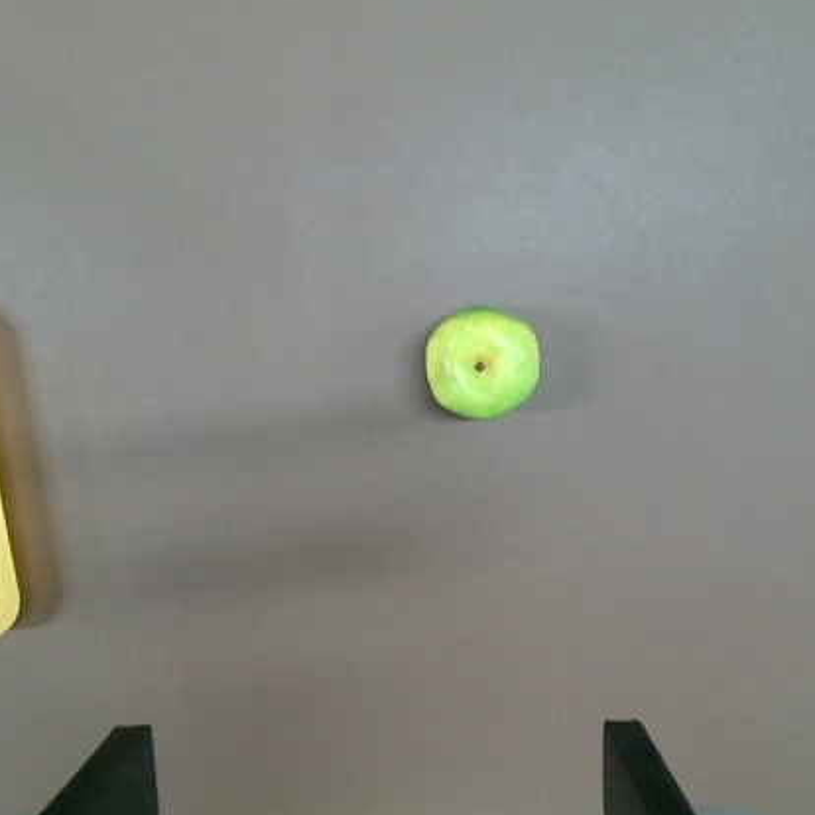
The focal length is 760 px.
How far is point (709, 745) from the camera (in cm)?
62.0
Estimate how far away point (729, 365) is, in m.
0.555
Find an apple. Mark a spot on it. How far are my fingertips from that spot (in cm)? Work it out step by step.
Where the fingertips would meet: at (379, 737), depth ≈ 16.4 cm
Apple: at (479, 353), depth ≈ 48.8 cm
Ahead = object depth - fingertip depth = 48.8 - 16.4 = 32.4 cm
Right of the fingertips ≈ 4.2 cm
Down from the fingertips ≈ -12.8 cm
Distance = √(ahead² + right² + down²) = √(32.4² + 4.2² + (-12.8)²) = 35.1 cm
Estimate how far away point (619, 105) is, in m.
0.521
